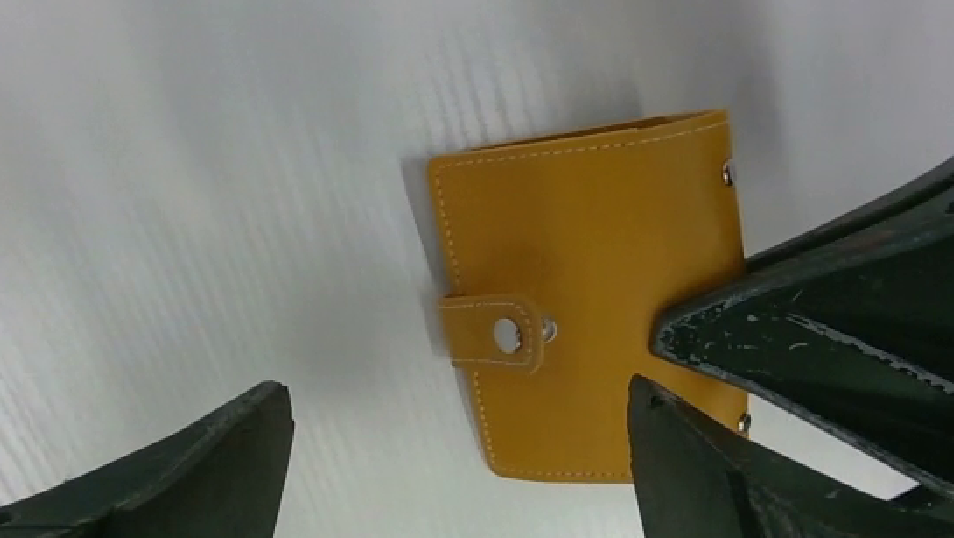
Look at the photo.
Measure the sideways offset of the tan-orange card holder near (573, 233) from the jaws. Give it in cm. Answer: 3.1 centimeters right
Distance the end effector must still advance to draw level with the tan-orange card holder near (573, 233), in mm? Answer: 52 millimeters
